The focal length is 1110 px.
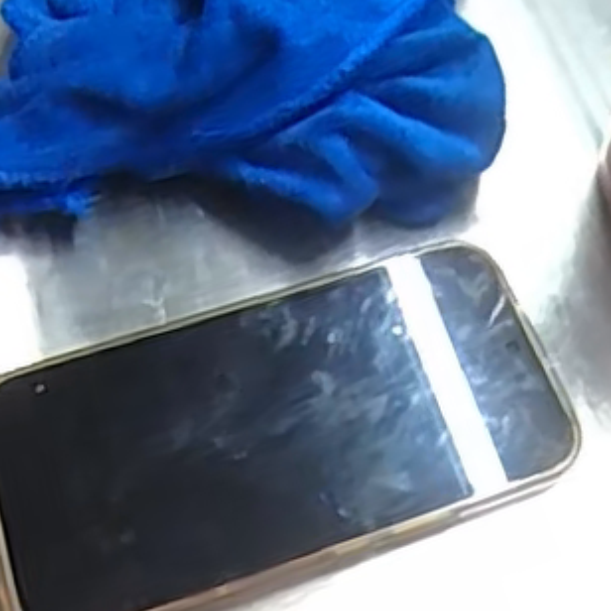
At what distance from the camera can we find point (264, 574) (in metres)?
0.290

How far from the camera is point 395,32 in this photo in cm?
32.8

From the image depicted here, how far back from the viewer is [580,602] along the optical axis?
0.438m

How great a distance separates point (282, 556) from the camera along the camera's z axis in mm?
292

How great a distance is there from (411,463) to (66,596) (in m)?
0.097

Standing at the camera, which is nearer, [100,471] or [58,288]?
[100,471]

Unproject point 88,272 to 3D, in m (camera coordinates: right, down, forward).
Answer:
(-0.067, -0.010, 0.338)

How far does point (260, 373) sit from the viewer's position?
31.5 cm

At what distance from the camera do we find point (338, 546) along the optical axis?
0.296 meters

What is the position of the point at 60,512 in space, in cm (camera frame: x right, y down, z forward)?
(-6.5, 5.4, 29.5)

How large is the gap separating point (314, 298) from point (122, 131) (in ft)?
0.250

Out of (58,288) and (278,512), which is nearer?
(278,512)

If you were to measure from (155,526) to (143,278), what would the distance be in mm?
79

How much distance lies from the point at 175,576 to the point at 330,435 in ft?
0.185

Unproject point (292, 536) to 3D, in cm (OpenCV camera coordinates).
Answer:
(-0.4, 6.0, 29.5)

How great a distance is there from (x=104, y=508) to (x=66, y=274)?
3.13 inches

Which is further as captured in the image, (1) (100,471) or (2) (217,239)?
(2) (217,239)

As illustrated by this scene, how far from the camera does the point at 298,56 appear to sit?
1.038 ft

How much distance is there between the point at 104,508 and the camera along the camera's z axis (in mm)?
296

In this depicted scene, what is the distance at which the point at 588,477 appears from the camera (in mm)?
455
